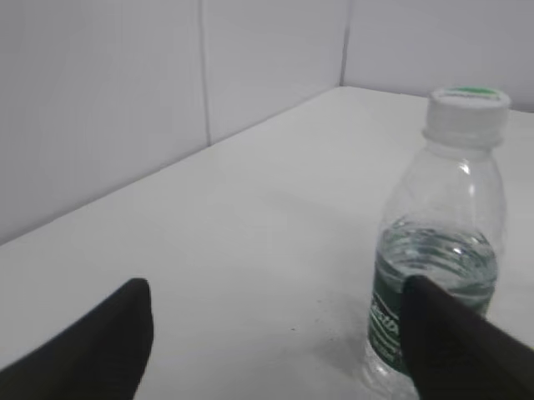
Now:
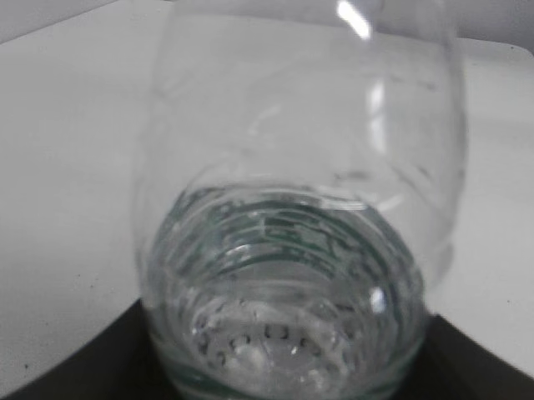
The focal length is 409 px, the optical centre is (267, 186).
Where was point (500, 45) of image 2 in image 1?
out of view
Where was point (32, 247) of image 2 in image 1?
[302, 243]
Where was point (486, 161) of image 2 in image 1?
out of view
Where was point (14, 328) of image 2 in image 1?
[303, 277]
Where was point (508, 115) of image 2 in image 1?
out of view
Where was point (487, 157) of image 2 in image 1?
out of view
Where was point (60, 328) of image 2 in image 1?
[324, 281]
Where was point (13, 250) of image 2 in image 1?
[294, 243]
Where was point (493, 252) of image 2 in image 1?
out of view
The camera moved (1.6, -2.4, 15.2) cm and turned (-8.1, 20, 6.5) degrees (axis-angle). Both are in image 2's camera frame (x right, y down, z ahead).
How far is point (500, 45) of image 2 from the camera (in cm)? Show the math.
Same point in image 1: out of view, so can't triangulate
Estimated depth ≈ 44.7 cm
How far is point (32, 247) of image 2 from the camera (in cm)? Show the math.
Same point in image 1: (302, 243)
Lens distortion: small
With the camera's turn undone = (302, 243) rotated by (8.1, -20, -6.5) degrees = (160, 189)
Parallax in x = 160 − 32 = 128 px
Pixels from centre = 160 − 267 = -107 px
Depth = (focal length × move right − pixels from centre × move ahead) ÷ parallax = (409 × 1.6 − (-107) × 15.2) ÷ 128 = (654.4 − (-1626.4)) ÷ 128 = 2280.8 ÷ 128 = 17.8 cm
